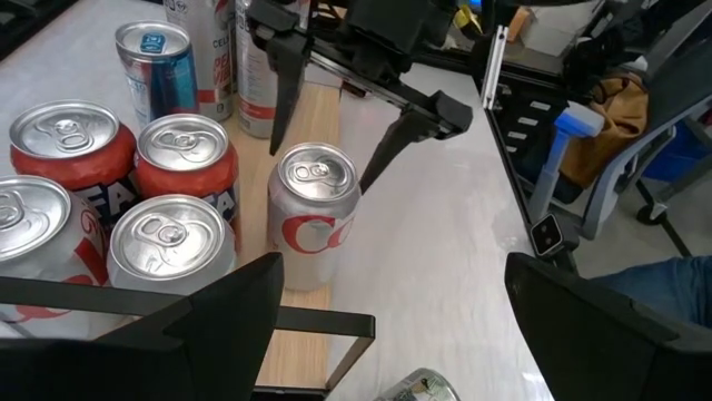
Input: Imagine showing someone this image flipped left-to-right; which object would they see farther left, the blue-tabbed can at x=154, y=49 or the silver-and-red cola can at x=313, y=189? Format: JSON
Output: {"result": "the silver-and-red cola can"}
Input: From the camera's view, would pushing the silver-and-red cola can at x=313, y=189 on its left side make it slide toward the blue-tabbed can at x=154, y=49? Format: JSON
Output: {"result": "no"}
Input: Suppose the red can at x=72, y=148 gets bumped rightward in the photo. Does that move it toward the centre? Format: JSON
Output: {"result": "yes"}
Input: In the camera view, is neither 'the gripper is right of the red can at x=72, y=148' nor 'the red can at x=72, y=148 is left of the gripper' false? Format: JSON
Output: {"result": "yes"}
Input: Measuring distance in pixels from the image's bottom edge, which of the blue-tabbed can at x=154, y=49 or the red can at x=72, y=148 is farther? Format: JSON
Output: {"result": "the blue-tabbed can"}
